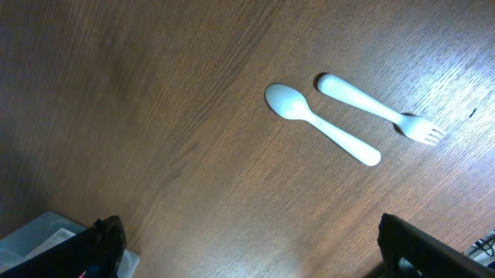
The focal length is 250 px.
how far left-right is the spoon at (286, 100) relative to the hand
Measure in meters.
0.045 meters right
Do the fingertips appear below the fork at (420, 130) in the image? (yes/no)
Yes
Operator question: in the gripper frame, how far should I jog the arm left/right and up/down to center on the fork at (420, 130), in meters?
0.194 meters right, 0.036 meters down
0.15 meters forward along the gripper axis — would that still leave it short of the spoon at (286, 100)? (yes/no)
Yes
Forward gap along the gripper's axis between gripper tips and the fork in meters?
0.186 meters
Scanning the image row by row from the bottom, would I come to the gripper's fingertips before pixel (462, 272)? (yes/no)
No
